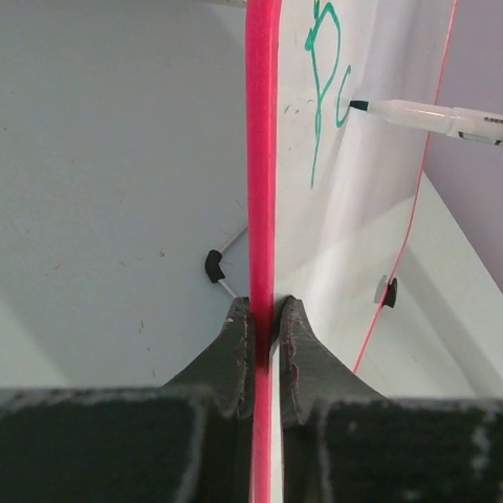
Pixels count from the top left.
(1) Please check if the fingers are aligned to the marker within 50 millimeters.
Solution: no
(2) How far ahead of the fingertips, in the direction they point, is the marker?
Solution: 53 millimeters
